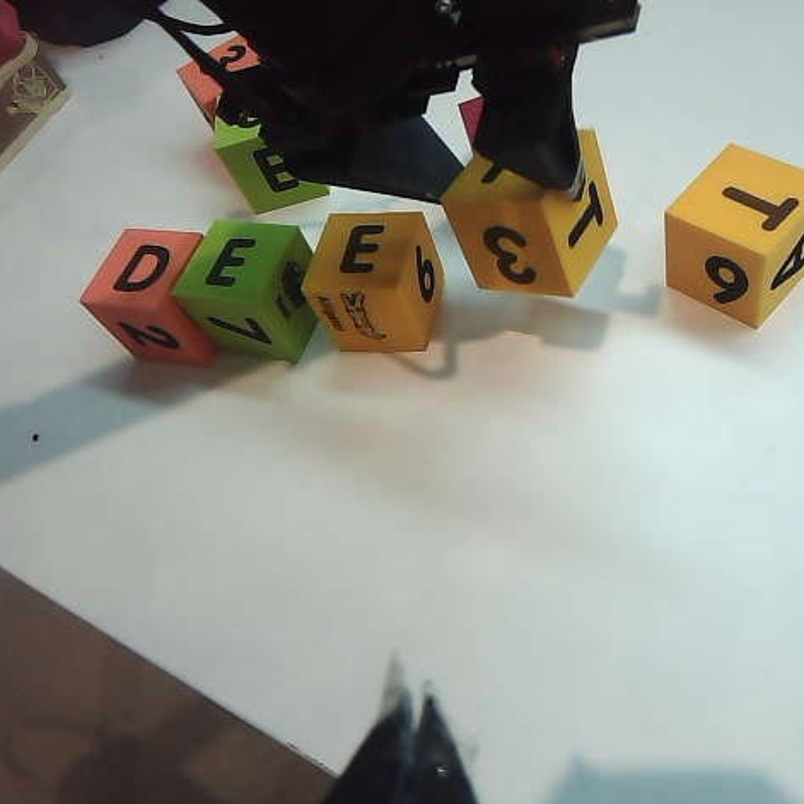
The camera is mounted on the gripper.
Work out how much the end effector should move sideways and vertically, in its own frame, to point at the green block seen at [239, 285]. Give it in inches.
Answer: left by 4.6 / down by 2.6
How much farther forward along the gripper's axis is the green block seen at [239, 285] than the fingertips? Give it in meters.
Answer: 0.288
